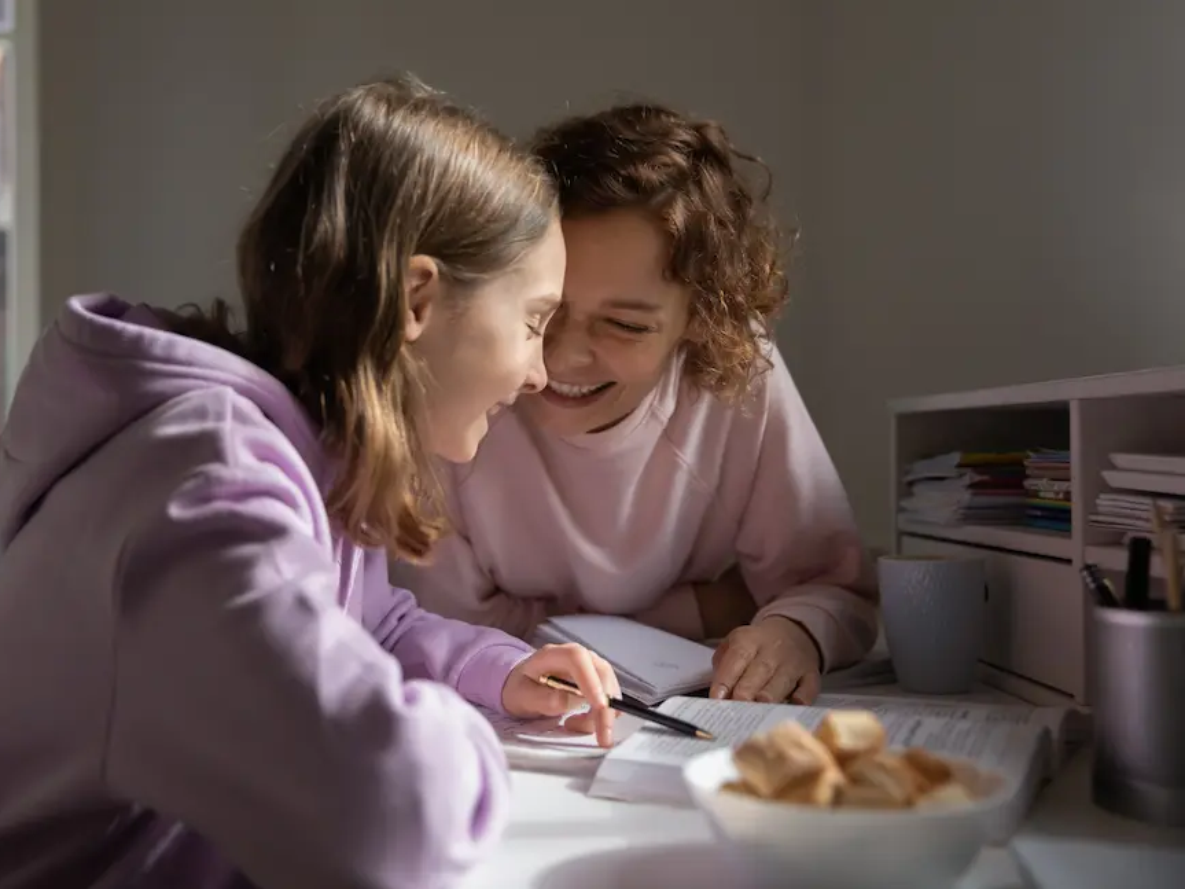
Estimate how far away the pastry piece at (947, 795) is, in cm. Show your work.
Opposite edges: (915, 803), (973, 797)
True size ≈ 2.7 cm
Apparent size = √((973 − 915)² + (803 − 797)²) = 58 px
Focal length ≈ 1290 px
Distance from the camera = focal length × true size ÷ apparent size = 1290 × 2.7 ÷ 58 = 60.1 cm
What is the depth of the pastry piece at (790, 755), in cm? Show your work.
Opposite edges: (738, 780), (819, 740)
True size ≈ 4.2 cm
Apparent size = √((819 − 738)² + (780 − 740)²) = 90 px
Distance from the camera = focal length × true size ÷ apparent size = 1290 × 4.2 ÷ 90 = 60.2 cm
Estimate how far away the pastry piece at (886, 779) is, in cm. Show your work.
Opposite edges: (847, 779), (918, 779)
True size ≈ 3.3 cm
Apparent size = 918 − 847 = 71 px
Distance from the camera = focal length × true size ÷ apparent size = 1290 × 3.3 ÷ 71 = 60.0 cm
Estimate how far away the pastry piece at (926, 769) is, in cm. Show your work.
Opposite edges: (913, 747), (945, 784)
True size ≈ 2.3 cm
Apparent size = √((945 − 913)² + (784 − 747)²) = 49 px
Distance from the camera = focal length × true size ÷ apparent size = 1290 × 2.3 ÷ 49 = 60.6 cm
